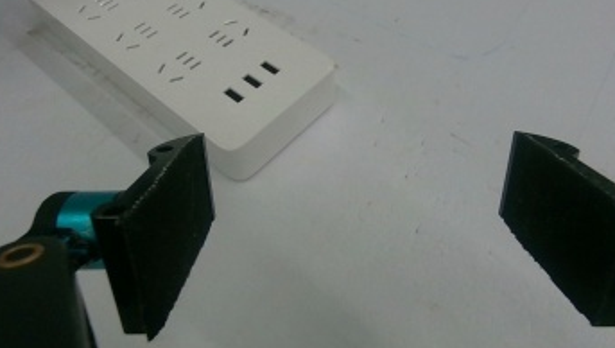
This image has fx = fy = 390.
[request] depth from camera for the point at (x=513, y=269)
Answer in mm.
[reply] about 185 millimetres
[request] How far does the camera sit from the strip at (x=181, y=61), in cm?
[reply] about 22.6 centimetres
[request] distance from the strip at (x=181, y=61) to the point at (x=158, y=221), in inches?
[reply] about 6.5 inches
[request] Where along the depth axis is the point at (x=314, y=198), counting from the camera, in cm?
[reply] about 21.0 centimetres
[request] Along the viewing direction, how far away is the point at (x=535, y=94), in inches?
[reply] about 9.5 inches
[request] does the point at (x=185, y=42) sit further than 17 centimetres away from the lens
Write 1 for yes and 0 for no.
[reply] 1
